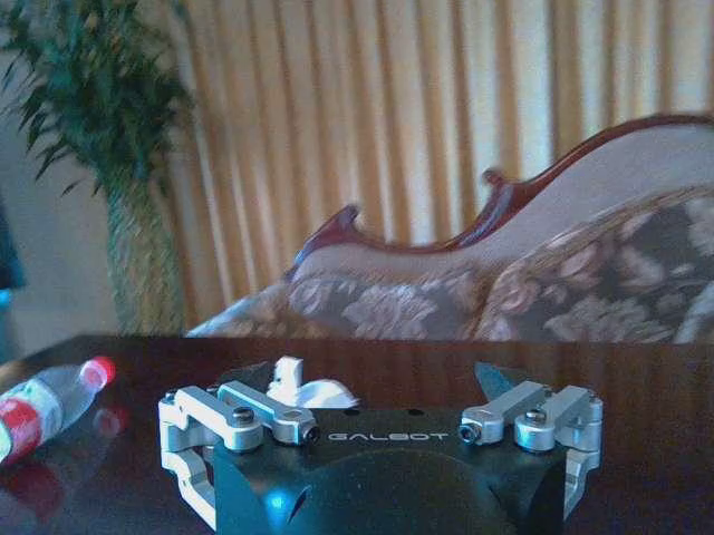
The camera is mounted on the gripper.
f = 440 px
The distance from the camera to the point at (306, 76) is 2.24m.
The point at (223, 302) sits 2.72m from the camera.
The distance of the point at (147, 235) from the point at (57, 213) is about 0.90m.
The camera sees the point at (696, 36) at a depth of 1.73m.
